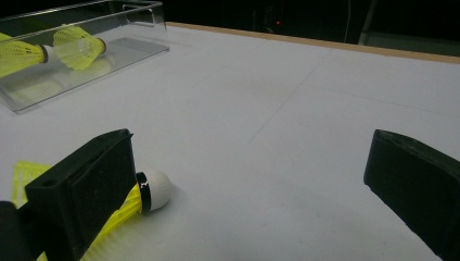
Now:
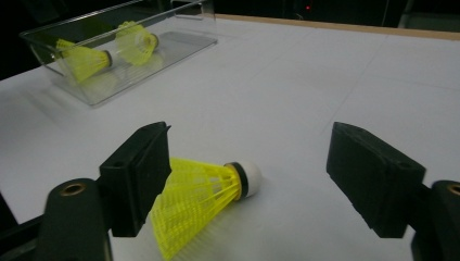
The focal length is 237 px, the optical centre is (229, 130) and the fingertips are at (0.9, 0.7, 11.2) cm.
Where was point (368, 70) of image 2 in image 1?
[307, 80]
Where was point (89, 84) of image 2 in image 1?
[18, 88]
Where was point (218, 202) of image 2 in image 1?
[115, 218]
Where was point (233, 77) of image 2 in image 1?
[176, 85]
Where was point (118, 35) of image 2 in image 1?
[58, 37]
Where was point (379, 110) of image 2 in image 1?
[310, 119]
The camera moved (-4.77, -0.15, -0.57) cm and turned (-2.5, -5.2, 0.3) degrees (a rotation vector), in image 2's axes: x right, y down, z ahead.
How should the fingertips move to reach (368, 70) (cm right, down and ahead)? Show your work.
Match in image 1: (307, 80)
Lens distortion: small
Without the rotation = (307, 80) rotated by (2.5, 5.2, -0.3) degrees = (332, 67)
Disparity in x = 332 - 368 = -36 px
Pixels from centre = 332 - 229 = 103 px
Depth = (focal length · move right - pixels from centre · move ahead) / disparity = (237 · (-4.77) - 103 · (-0.57)) / (-36) = (-1130.49 - (-58.71)) / (-36) = -1071.78 / (-36) = 29.8 cm
Right of the camera ≈ 17.7 cm
Down from the camera ≈ -7.6 cm
Offset = (right, down, depth) - fingertips = (17.7, -7.6, 29.8) - (0.9, 0.7, 11.2) = (16.8, -8.3, 18.6) cm
Is that point where the fingertips would close? no
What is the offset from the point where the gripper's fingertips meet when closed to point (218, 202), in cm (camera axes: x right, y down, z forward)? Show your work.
Match in image 1: (115, 218)
Lens distortion: small
Without the rotation = (115, 218) rotated by (2.5, 5.2, -0.3) degrees = (142, 204)
Disparity in x = 142 - 218 = -76 px
Pixels from centre = 142 - 229 = -87 px
Depth = (focal length · move right - pixels from centre · move ahead) / disparity = (237 · (-4.77) - (-87) · (-0.57)) / (-76) = (-1130.49 - 49.59) / (-76) = -1180.08 / (-76) = 15.5 cm
Right of the camera = (x - centre x) · depth / focal length = (218 - 229) · 15.5 / 237 = -0.7 cm
Down from the camera = (y - centre y) · depth / focal length = (202 - 130) · 15.5 / 237 = 4.7 cm
Offset = (right, down, depth) - fingertips = (-0.7, 4.7, 15.5) - (0.9, 0.7, 11.2) = (-1.6, 4.0, 4.3) cm
Is that point where the fingertips would close? no
